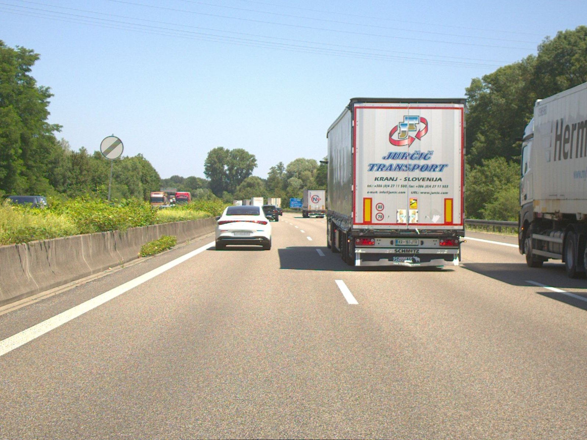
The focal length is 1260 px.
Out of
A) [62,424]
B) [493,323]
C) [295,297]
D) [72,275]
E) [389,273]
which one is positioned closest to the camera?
[62,424]

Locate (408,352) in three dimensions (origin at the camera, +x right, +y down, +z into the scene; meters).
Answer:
(1.18, 1.35, 12.91)

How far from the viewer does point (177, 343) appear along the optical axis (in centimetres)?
1367

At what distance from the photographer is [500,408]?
9.38 m

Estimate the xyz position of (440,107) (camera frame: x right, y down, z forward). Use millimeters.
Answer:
(3165, -2420, 27176)

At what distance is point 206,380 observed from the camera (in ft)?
35.9

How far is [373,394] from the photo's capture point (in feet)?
33.4

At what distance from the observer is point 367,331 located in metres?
15.3

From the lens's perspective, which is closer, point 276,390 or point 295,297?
point 276,390

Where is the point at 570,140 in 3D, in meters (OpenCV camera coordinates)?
(5.92, -1.68, 26.95)

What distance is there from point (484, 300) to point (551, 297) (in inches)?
62.4

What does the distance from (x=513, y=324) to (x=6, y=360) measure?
6.92 metres

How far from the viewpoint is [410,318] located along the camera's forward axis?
16914 millimetres

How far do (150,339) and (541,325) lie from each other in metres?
5.20

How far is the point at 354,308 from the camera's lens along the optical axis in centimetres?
1837

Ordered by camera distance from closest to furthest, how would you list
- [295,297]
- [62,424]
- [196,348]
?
[62,424] → [196,348] → [295,297]

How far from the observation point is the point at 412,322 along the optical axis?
640 inches

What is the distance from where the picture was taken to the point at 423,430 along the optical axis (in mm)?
8545

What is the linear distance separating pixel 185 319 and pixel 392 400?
277 inches

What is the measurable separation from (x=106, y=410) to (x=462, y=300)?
461 inches

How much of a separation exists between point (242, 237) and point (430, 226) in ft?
41.2

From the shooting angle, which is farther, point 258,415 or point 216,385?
point 216,385

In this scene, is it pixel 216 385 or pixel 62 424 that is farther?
pixel 216 385
